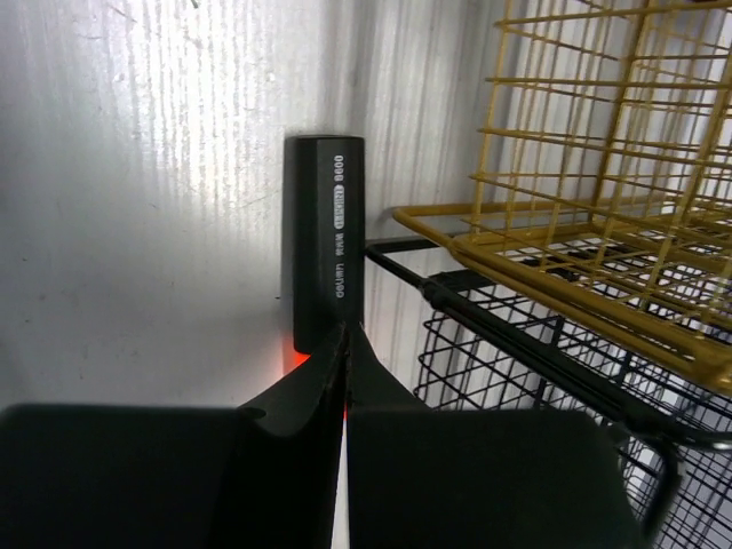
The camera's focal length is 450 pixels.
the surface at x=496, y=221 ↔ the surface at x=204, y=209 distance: 13 cm
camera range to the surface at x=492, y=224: 20 cm
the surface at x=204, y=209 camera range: 13 cm
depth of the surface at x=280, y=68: 13 cm
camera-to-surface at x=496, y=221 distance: 20 cm
